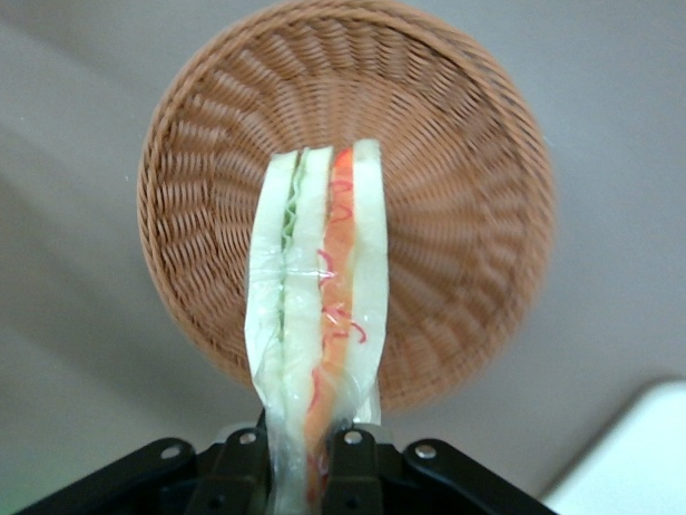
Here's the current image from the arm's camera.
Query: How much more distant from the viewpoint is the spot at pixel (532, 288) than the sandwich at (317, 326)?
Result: 5.4 inches
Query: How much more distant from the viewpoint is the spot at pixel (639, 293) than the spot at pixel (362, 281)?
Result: 6.9 inches
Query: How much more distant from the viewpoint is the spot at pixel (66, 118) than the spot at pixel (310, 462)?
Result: 9.5 inches
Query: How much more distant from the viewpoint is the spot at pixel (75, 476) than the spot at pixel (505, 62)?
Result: 6.1 inches
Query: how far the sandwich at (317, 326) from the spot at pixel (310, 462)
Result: 1.7 inches
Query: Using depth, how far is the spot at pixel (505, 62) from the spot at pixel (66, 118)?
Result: 14.1 inches
